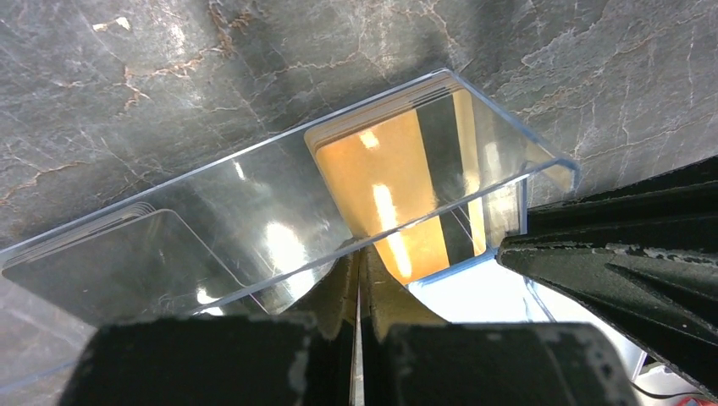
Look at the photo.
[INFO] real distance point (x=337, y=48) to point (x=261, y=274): 10.5 cm.
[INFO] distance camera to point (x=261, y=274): 16.8 cm.
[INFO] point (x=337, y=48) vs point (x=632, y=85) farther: Point (x=632, y=85).
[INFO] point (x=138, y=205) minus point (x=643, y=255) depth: 3.5 cm.
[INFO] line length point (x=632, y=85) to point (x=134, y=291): 22.2 cm.
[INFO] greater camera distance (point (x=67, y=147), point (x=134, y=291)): Point (x=134, y=291).
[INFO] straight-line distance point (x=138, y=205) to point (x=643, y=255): 16.0 cm.
